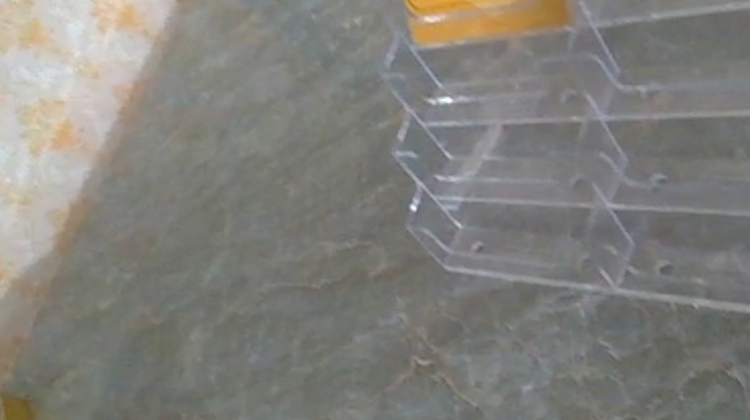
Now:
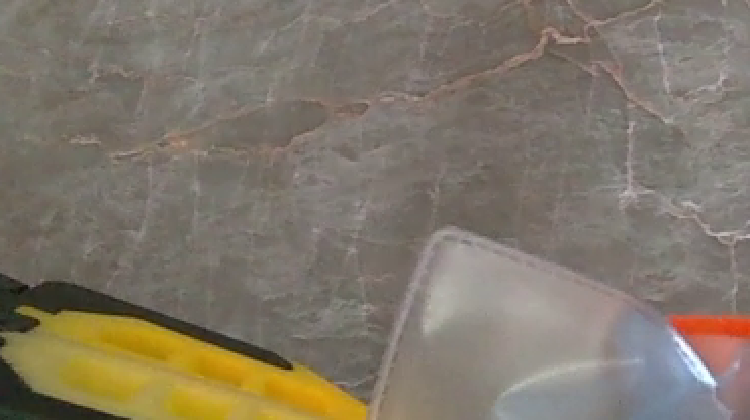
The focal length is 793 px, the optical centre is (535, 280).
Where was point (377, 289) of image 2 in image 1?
out of view
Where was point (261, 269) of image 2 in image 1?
out of view
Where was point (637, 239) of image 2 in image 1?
out of view
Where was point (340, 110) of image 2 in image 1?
out of view
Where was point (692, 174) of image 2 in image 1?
out of view
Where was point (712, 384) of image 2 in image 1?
out of view
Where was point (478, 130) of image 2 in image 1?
out of view
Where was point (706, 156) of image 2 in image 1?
out of view
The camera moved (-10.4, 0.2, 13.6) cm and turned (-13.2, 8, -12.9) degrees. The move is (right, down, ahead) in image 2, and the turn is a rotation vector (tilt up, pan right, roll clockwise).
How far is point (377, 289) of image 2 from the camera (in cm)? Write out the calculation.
Same point in image 1: out of view, so can't triangulate
Depth by eye ≈ 19.9 cm
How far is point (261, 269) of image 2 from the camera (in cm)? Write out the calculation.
Same point in image 1: out of view, so can't triangulate
Depth by eye ≈ 21.5 cm
